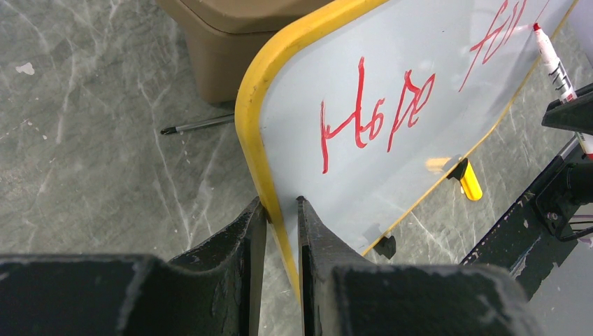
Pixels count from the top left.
1. Consider two claims. First: the marker @ column 556, row 71 is farther from the lens than the word @ column 373, row 126. Second: the word @ column 373, row 126 is farther from the lens than the marker @ column 556, row 71. Which one is correct, the first claim or the second claim?
A. the first claim B. the second claim
A
2. If the marker @ column 556, row 71 is dragged toward the word @ column 373, row 126, which side of the marker @ column 556, row 71 leads, left or right?
A. left B. right
A
3. To drag the marker @ column 556, row 71 toward the centre of the photo, which way should it be pulled, right or left?
A. left B. right
A
